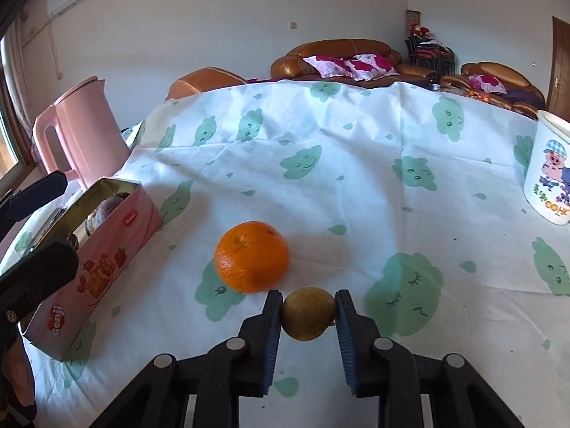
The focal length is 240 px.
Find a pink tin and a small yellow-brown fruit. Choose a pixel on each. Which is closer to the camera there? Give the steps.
Pink tin: pixel (102, 247), depth: about 15.7 cm
Small yellow-brown fruit: pixel (308, 312), depth: about 10.4 cm
Depths: 10.4 < 15.7
Answer: small yellow-brown fruit
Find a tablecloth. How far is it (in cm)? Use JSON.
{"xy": [363, 152], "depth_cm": 25.1}
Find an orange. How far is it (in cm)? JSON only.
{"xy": [251, 256], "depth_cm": 13.4}
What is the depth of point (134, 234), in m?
0.188
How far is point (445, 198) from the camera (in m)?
0.193
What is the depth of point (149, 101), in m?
1.678
